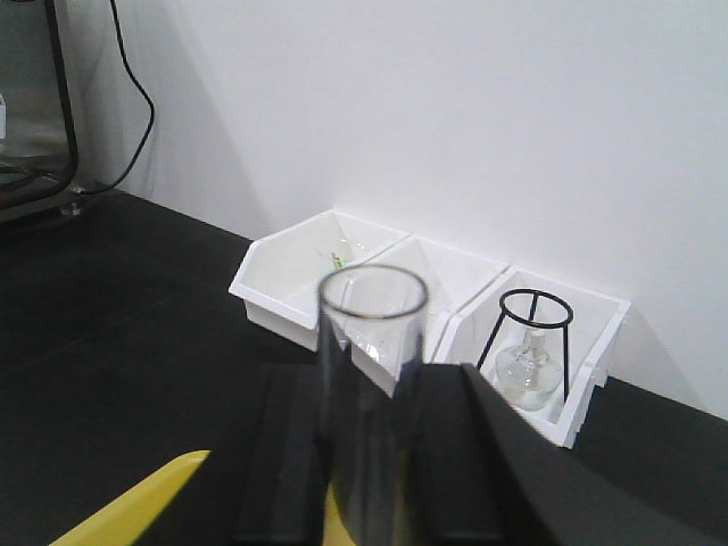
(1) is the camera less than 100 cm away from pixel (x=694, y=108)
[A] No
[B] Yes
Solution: B
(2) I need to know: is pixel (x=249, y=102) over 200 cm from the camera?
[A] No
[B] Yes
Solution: A
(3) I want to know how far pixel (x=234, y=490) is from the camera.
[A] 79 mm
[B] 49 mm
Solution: A
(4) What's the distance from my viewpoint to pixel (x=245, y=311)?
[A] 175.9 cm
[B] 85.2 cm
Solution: B
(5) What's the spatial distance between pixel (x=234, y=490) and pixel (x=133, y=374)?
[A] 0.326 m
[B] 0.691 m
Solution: B
